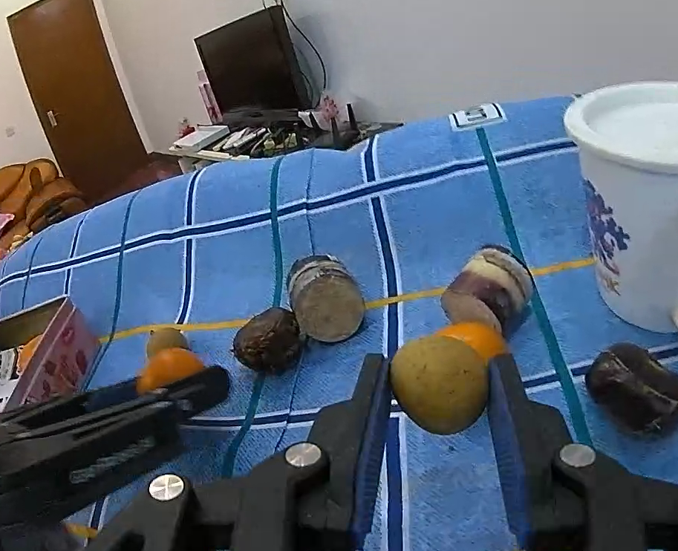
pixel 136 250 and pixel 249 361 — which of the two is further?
pixel 136 250

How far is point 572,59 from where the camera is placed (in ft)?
3.084

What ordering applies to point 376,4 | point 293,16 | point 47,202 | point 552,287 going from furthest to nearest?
point 47,202 → point 293,16 → point 376,4 → point 552,287

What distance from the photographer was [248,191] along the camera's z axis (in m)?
0.333

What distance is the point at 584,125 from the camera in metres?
0.159

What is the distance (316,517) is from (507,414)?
0.045 metres

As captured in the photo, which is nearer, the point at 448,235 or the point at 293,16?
the point at 448,235

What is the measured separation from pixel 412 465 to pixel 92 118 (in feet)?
14.926

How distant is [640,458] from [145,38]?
3.698 metres

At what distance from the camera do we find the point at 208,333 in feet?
0.963

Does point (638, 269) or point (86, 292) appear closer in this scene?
point (638, 269)

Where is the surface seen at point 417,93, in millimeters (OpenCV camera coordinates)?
(243, -599, 1400)

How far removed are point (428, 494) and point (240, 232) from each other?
0.230 meters

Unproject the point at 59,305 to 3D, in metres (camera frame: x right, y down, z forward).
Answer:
(-0.228, 0.027, 0.318)

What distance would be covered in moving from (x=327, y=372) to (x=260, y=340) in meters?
0.038

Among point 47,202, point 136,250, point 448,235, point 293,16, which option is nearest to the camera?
point 448,235

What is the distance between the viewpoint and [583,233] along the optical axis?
24.1cm

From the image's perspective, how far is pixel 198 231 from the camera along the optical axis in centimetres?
34.2

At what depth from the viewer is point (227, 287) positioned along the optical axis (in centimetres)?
31.7

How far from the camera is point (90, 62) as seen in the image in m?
3.527

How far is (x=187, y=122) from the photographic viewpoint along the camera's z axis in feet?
8.055

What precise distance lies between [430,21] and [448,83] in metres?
0.204

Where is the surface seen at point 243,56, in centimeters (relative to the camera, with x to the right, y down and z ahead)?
(-44.9, -92.4, 179.0)
